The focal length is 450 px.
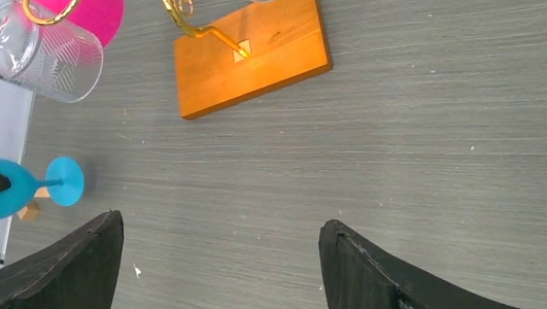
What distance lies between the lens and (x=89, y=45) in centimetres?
36.5

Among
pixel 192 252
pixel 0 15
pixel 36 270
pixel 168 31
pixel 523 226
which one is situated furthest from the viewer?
pixel 168 31

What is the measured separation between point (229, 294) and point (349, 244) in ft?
1.490

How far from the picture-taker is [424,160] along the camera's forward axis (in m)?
0.474

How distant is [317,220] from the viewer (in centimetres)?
50.9

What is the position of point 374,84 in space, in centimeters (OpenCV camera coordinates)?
(11.0, -7.7, 51.4)

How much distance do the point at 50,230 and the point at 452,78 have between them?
2.067ft

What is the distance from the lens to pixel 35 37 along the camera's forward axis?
324mm

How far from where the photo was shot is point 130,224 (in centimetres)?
63.0

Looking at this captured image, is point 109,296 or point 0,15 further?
point 0,15

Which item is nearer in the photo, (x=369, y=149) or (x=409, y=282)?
(x=409, y=282)

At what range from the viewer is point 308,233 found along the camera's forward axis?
1.676ft

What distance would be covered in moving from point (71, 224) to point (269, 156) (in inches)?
14.27

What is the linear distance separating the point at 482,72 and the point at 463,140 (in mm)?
71

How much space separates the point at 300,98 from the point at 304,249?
0.593 ft

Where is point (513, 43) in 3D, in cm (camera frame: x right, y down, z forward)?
(23.1, -10.7, 46.2)

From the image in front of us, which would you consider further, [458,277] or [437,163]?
[437,163]

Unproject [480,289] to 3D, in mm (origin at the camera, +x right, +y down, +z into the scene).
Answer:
(191, 127, 428)

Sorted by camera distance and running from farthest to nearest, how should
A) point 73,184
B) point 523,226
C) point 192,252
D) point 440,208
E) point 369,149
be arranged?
point 73,184 → point 192,252 → point 369,149 → point 440,208 → point 523,226

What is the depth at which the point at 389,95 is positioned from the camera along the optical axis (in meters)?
0.503

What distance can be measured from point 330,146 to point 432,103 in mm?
115

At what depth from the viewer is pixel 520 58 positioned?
1.497 feet

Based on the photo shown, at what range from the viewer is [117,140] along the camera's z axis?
67.5 centimetres
